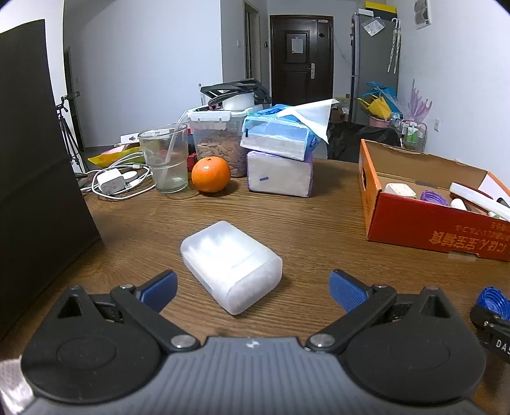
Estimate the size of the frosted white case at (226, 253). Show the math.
Actual size ≈ 9.0 cm
Edge pixels: (204, 228), (263, 297)
Apparent size = √((263 - 204)² + (297 - 228)²) = 91 px
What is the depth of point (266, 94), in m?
0.39
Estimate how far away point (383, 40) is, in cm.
189.7
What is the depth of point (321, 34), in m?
3.29
